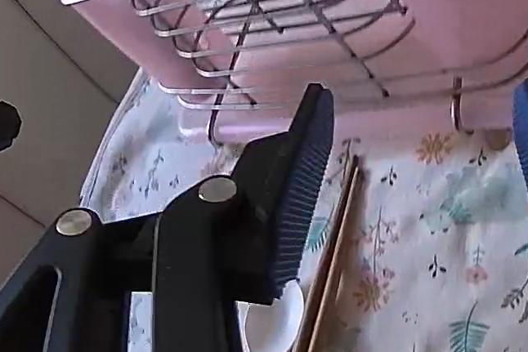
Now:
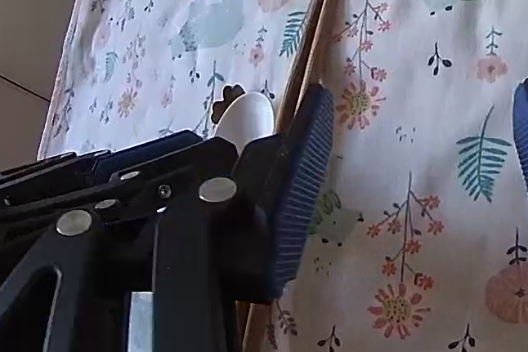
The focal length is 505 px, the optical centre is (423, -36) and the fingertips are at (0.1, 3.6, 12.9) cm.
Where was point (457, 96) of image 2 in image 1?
[450, 293]
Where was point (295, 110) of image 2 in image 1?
[323, 296]
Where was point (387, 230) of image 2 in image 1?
out of view
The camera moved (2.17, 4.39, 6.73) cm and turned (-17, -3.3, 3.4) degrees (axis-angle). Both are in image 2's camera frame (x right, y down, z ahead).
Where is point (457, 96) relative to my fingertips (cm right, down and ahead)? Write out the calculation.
In image 1: (450, 293)
Lens distortion: too large to triangulate
Depth: about 17.6 cm
Right of the camera = (x - centre x) * depth / focal length = (457 - 423) * 17.6 / 505 = 1.2 cm
Down from the camera = (y - centre y) * depth / focal length = (96 - (-36)) * 17.6 / 505 = 4.6 cm
Offset = (right, down, depth) - fingertips = (1.2, 4.6, 17.6) - (0.1, 3.6, 12.9) = (1.1, 1.0, 4.7) cm
Between the fingers? no
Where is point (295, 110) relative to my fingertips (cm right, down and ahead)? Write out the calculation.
In image 1: (323, 296)
Lens distortion: too large to triangulate
Depth: about 20.4 cm
Right of the camera: about -5.5 cm
Down from the camera: about 6.2 cm
Offset = (right, down, depth) - fingertips = (-5.5, 6.2, 20.4) - (0.1, 3.6, 12.9) = (-5.6, 2.6, 7.5) cm
Between the fingers? no
